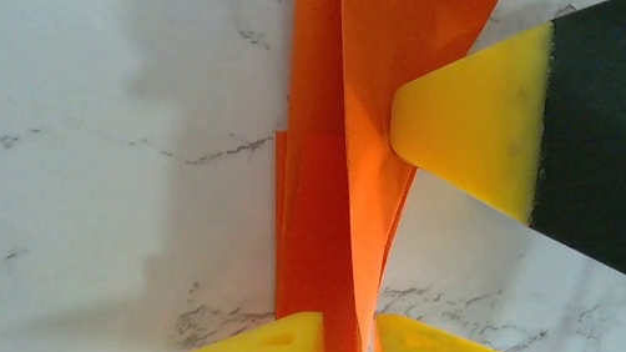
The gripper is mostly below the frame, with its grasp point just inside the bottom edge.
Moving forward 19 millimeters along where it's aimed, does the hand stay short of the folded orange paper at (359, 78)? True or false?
True.
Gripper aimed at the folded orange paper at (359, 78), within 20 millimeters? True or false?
False.
